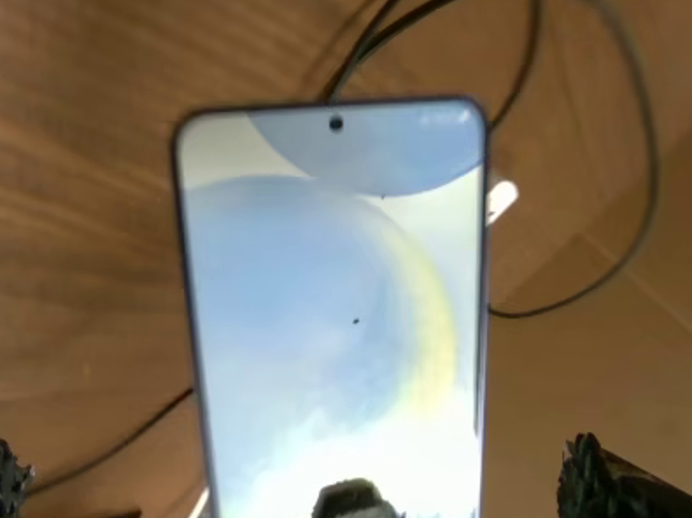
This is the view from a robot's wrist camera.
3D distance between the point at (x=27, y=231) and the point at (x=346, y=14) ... 175 mm.
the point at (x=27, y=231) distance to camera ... 239 mm.
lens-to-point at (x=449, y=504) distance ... 165 mm.
